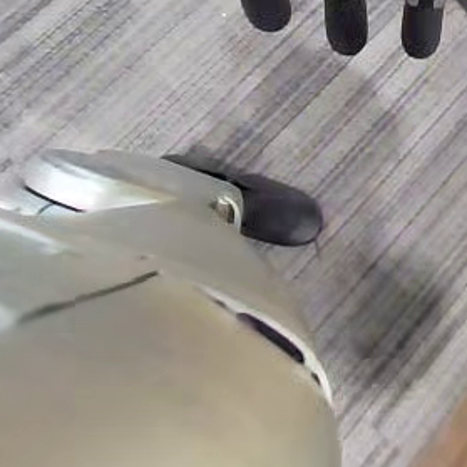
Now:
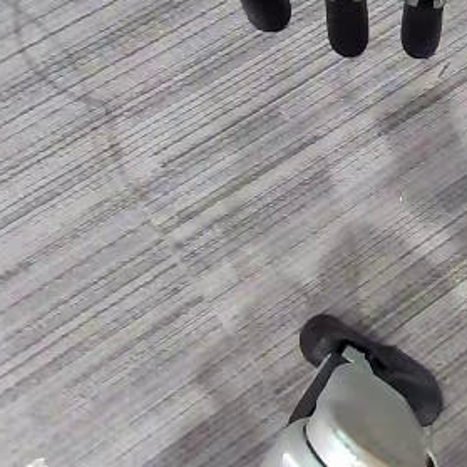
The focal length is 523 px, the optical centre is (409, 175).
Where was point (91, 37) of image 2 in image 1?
out of view
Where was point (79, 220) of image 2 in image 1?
out of view
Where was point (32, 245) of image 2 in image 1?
out of view
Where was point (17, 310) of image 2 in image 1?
out of view
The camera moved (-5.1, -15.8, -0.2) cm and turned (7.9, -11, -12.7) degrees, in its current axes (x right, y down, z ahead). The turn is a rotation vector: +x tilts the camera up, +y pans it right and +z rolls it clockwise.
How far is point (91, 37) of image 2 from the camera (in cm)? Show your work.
In image 1: out of view, so can't triangulate
Estimated depth ≈ 57.5 cm
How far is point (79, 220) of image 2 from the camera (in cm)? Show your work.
In image 1: out of view, so can't triangulate
Estimated depth ≈ 56.0 cm
